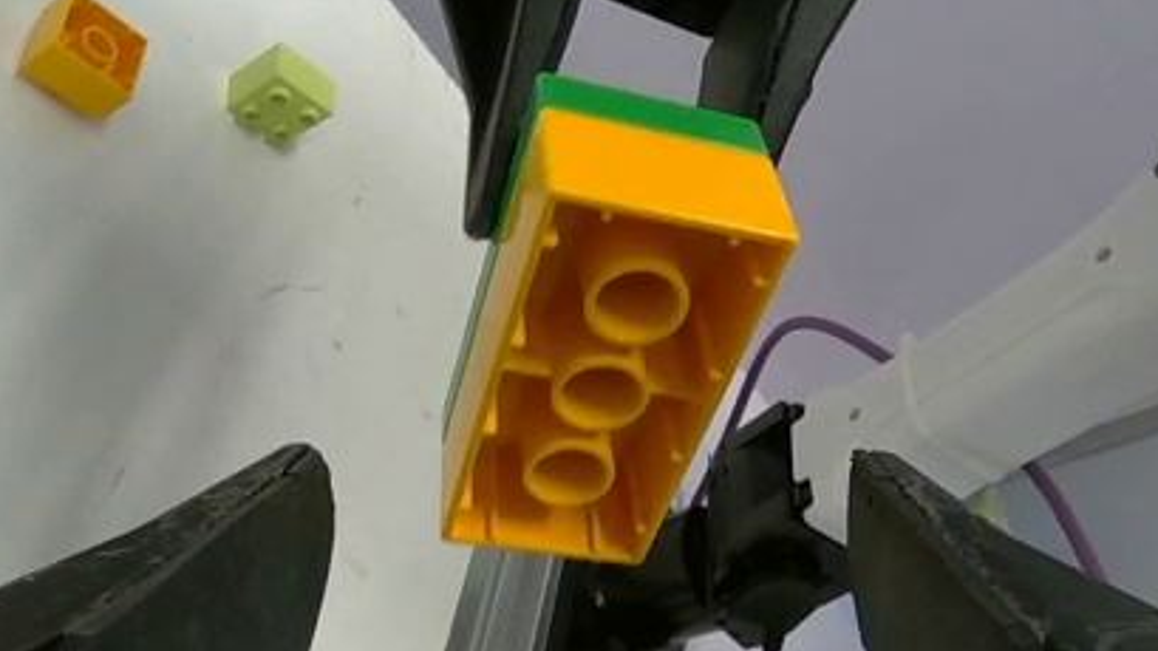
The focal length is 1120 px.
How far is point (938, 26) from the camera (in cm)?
66.0
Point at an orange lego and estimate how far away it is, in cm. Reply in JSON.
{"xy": [649, 225], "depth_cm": 13.7}
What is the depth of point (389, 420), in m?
0.48
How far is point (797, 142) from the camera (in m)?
0.72
